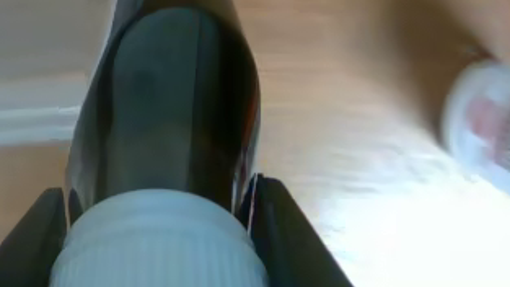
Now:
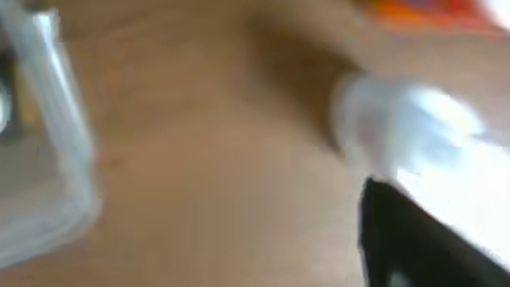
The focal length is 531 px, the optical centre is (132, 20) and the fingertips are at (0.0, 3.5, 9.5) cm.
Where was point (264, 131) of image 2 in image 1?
[368, 95]
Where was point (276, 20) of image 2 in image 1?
out of view
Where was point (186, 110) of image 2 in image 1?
[293, 45]
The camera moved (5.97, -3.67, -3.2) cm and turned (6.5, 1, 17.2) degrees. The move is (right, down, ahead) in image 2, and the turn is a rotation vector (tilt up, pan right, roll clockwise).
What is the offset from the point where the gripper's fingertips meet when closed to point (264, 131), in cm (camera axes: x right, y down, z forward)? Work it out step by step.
Same point in image 1: (368, 95)
Lens distortion: small
With the camera's turn undone = (368, 95) rotated by (-6.5, -1, -17.2) degrees = (381, 83)
Disparity in x = 381 - 264 = 117 px
Pixels from centre = 381 - 132 = 249 px
Depth = (focal length * move right - pixels from centre * move ahead) / disparity = (531 * 5.97 - 249 * (-3.2)) / 117 = (3170.07 - (-796.8)) / 117 = 3966.87 / 117 = 33.9 cm
Right of the camera = (x - centre x) * depth / focal length = (264 - 132) * 33.9 / 531 = 8.4 cm
Down from the camera = (y - centre y) * depth / focal length = (131 - 20) * 33.9 / 531 = 7.1 cm
From the fingertips = (right, down, depth) - fingertips = (8.4, 7.1, 33.9) - (0.0, 3.5, 9.5) = (8.4, 3.6, 24.4) cm
Would closing now pinch that exact spot? no
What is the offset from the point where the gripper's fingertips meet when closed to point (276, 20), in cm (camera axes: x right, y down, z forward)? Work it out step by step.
Same point in image 1: out of view, so can't triangulate
Depth ≈ 34.2 cm
Right of the camera = (x - centre x) * depth / focal length = (276 - 132) * 34.2 / 531 = 9.3 cm
Down from the camera = (y - centre y) * depth / focal length = (20 - 20) * 34.2 / 531 = 0.0 cm
From the fingertips = (right, down, depth) - fingertips = (9.3, 0.0, 34.2) - (0.0, 3.5, 9.5) = (9.3, -3.5, 24.7) cm
Would closing now pinch that exact spot? no
